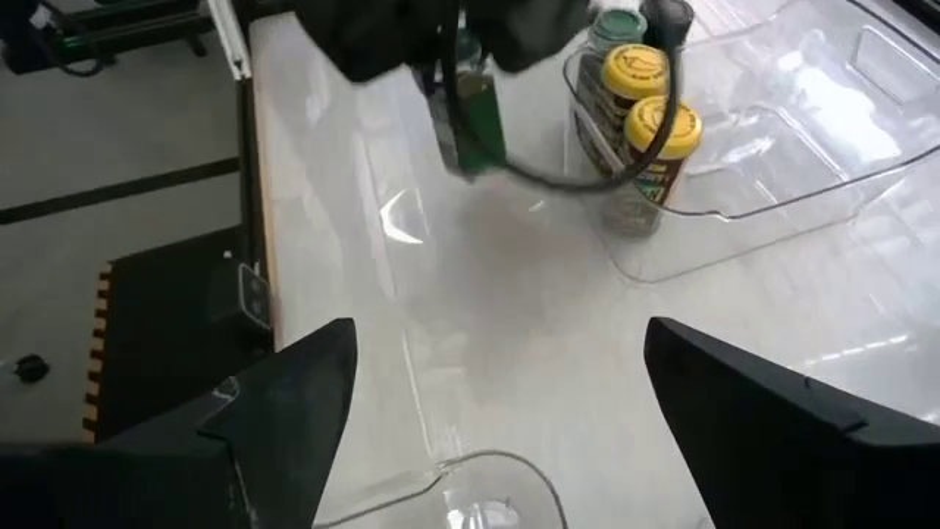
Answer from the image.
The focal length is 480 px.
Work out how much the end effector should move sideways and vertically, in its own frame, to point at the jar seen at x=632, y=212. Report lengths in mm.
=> Right: 118 millimetres, down: 38 millimetres.
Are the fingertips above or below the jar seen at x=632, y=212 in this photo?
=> Below.
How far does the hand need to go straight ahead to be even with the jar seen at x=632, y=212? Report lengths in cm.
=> 27.1 centimetres.
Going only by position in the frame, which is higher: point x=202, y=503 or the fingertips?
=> The fingertips.
